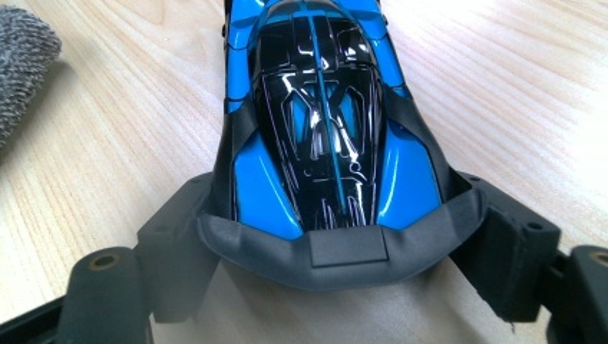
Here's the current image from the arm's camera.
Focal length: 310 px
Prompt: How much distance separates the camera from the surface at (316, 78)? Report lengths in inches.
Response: 3.5 inches.

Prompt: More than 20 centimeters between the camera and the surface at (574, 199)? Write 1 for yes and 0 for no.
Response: 0

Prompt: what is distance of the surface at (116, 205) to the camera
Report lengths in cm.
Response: 11.1 centimeters from the camera.

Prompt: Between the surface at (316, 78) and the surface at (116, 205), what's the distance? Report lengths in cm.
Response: About 8.3 centimeters apart.

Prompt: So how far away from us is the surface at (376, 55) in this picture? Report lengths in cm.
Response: That's 10.7 centimeters.

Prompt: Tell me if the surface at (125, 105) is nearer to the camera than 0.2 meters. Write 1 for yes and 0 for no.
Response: 1

